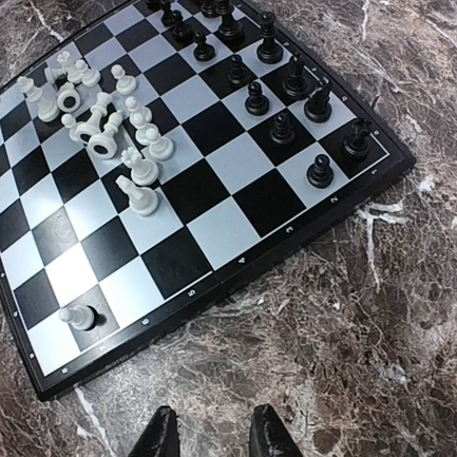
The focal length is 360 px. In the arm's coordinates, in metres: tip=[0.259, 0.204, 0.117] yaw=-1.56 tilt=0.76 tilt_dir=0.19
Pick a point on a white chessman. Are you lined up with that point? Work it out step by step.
White chessman: at (144, 201)
Where the gripper would land if lowered straight down: (247, 383)
Gap right in the image ≈ -0.054 m
Gap up in the image ≈ 0.104 m
Image right, in the arm's axes = (cos(yaw), sin(yaw)) = (cos(-1.56), sin(-1.56)) = (0.011, -1.000)
Image up, in the arm's axes = (-sin(yaw), cos(yaw)) = (1.000, 0.011)
Move = gap right × image right + gap up × image up = -0.054 × (0.011, -1.000) + 0.104 × (1.000, 0.011) = (0.103, 0.055) m
Target = tip + move = (0.259, 0.204) + (0.103, 0.055) = (0.362, 0.259) m
Length of the move = √(0.103² + 0.055²) = 0.117 m
Lined up (within 0.02 m)? 0.117 ≥ 0.02, so no
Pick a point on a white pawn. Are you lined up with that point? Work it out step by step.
White pawn: at (80, 316)
Where the gripper would land if lowered straight down: (247, 383)
Gap right in the image ≈ -0.095 m
Gap up in the image ≈ 0.038 m
Image right, in the arm's axes = (cos(yaw), sin(yaw)) = (cos(-1.56), sin(-1.56)) = (0.011, -1.000)
Image up, in the arm's axes = (-sin(yaw), cos(yaw)) = (1.000, 0.011)
Move = gap right × image right + gap up × image up = -0.095 × (0.011, -1.000) + 0.038 × (1.000, 0.011) = (0.037, 0.095) m
Target = tip + move = (0.259, 0.204) + (0.037, 0.095) = (0.296, 0.299) m
Length of the move = √(0.037² + 0.095²) = 0.102 m
Lined up (within 0.02 m)? 0.102 ≥ 0.02, so no
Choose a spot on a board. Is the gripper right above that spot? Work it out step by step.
Board: at (67, 243)
Where the gripper would land if lowered straight down: (247, 383)
Gap right in the image ≈ -0.114 m
Gap up in the image ≈ 0.086 m
Image right, in the arm's axes = (cos(yaw), sin(yaw)) = (cos(-1.56), sin(-1.56)) = (0.011, -1.000)
Image up, in the arm's axes = (-sin(yaw), cos(yaw)) = (1.000, 0.011)
Move = gap right × image right + gap up × image up = -0.114 × (0.011, -1.000) + 0.086 × (1.000, 0.011) = (0.085, 0.115) m
Target = tip + move = (0.259, 0.204) + (0.085, 0.115) = (0.344, 0.319) m
Length of the move = √(0.085² + 0.115²) = 0.143 m
Lined up (within 0.02 m)? 0.143 ≥ 0.02, so no
